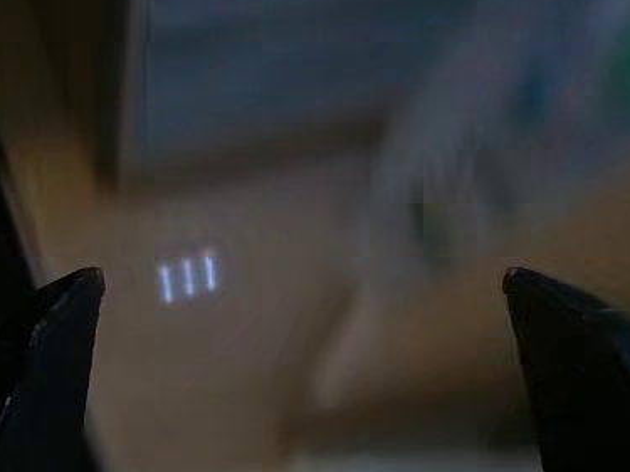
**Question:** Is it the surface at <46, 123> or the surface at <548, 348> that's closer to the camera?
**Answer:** Going with the surface at <548, 348>.

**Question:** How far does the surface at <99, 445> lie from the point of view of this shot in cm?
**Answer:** I'd estimate 64.6 cm.

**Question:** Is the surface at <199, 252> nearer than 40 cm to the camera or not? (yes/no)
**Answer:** no

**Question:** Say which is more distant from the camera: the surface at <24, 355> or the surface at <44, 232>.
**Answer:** It would be the surface at <44, 232>.

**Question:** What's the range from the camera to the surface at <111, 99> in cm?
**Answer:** 60.1 cm.

